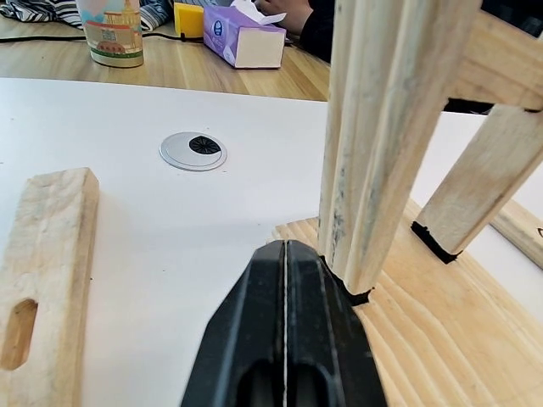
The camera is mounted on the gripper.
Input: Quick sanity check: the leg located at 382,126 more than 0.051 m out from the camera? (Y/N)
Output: Y
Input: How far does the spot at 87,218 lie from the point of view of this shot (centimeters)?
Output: approximately 15.8 cm
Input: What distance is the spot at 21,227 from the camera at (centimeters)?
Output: approximately 13.9 cm
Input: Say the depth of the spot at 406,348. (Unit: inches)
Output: approximately 5.2 in
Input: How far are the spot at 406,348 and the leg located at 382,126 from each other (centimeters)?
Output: approximately 11.4 cm
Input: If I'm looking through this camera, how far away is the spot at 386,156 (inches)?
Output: approximately 3.3 in
